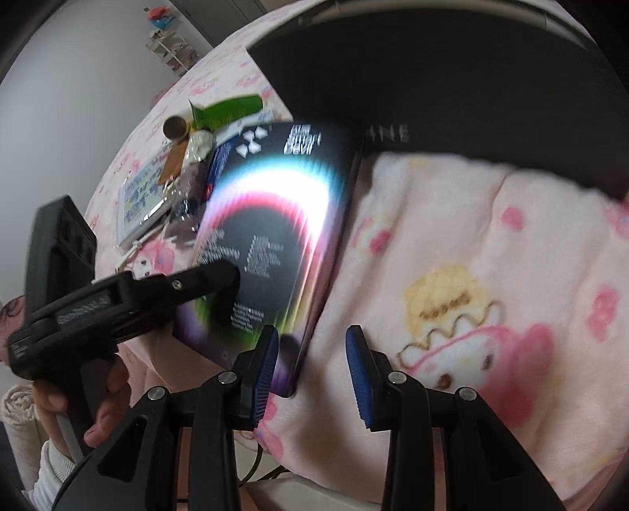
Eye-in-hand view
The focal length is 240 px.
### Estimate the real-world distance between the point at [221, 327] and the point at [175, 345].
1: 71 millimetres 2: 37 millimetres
1: 71 millimetres

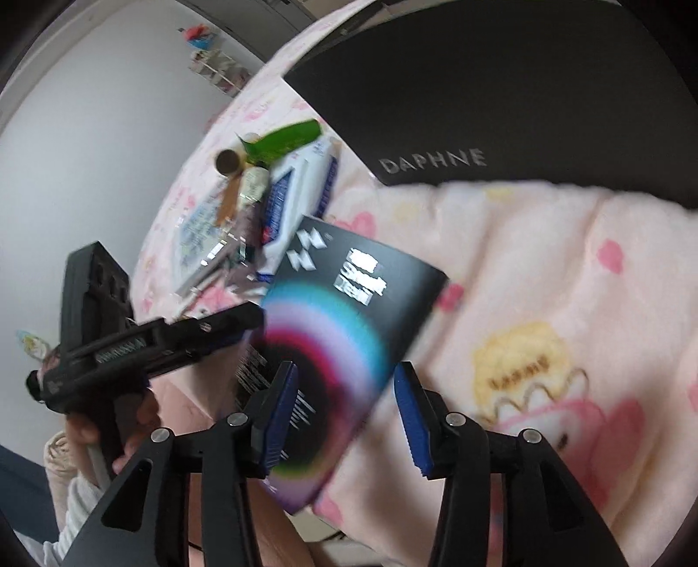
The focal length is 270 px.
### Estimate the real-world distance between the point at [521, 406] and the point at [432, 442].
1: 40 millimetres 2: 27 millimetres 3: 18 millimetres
1: 40 millimetres

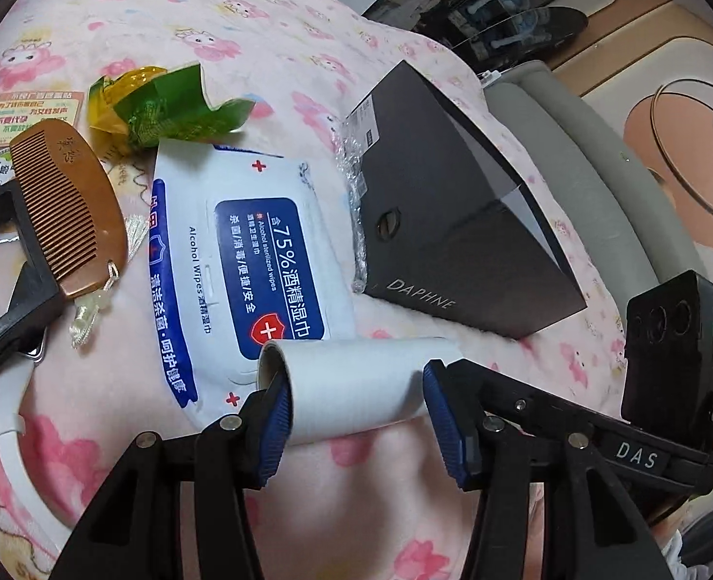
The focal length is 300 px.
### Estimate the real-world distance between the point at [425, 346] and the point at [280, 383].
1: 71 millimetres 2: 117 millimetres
1: 71 millimetres

